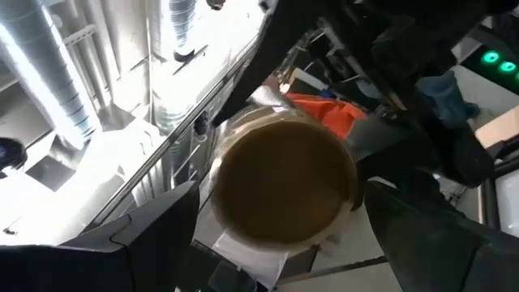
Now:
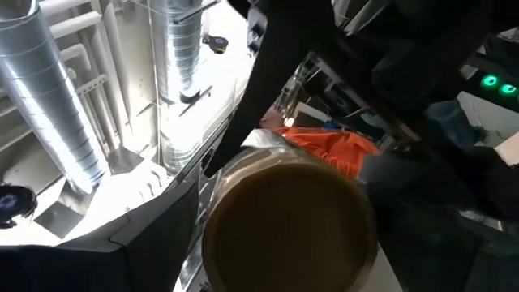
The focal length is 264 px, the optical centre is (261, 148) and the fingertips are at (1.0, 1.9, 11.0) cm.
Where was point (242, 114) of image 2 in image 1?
[251, 70]
